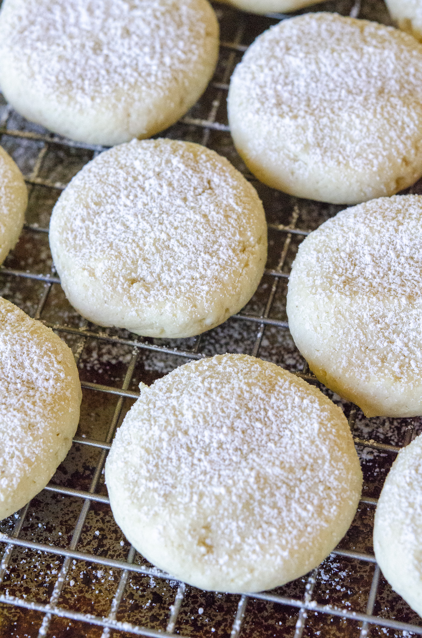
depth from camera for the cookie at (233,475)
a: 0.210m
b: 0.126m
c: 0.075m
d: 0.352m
a
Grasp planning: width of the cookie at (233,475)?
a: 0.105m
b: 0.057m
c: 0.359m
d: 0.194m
b
